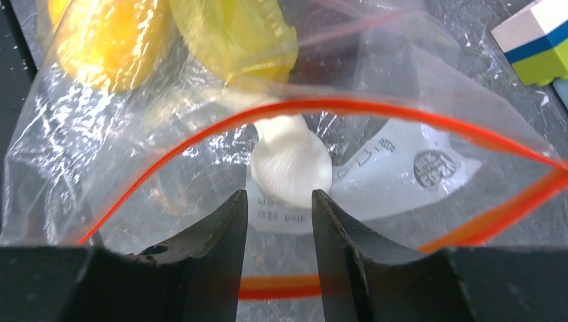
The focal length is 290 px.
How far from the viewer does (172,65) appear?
0.174 meters

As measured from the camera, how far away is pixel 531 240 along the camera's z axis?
0.704ft

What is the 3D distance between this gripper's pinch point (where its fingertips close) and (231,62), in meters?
0.074

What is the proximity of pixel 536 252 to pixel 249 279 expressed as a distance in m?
0.186

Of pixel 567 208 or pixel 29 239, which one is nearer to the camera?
pixel 29 239

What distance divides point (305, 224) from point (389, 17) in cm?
15.1

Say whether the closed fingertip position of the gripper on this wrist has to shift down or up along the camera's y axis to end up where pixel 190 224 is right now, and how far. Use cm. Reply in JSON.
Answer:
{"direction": "down", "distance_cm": 2.5}

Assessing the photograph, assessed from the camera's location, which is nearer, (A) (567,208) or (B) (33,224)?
(B) (33,224)

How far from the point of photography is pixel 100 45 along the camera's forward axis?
147mm

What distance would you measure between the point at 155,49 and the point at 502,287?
17.8 cm

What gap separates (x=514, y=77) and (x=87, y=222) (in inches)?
12.41

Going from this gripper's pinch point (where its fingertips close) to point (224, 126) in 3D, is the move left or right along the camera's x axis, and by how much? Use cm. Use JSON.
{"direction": "left", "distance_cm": 3.6}

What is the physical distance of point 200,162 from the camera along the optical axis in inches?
7.67

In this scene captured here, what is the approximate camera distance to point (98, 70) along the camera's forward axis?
0.151m

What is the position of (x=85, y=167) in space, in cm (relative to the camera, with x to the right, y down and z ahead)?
(-12.6, 0.3, 18.3)

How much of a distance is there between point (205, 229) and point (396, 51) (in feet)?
0.584

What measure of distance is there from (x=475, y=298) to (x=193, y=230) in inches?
3.08

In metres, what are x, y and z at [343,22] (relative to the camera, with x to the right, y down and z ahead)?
(0.041, -0.093, 0.193)

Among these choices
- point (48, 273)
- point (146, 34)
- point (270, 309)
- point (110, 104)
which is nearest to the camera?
point (48, 273)

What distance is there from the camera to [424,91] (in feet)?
0.669

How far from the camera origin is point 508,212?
8.29 inches

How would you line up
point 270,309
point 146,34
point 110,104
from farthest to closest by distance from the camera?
1. point 270,309
2. point 110,104
3. point 146,34

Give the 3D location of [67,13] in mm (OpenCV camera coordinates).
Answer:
(-107, -74, 144)

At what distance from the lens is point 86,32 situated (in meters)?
0.144

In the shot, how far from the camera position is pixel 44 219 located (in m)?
0.181

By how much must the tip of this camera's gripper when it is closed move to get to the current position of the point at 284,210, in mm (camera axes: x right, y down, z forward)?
(3, 14, 34)
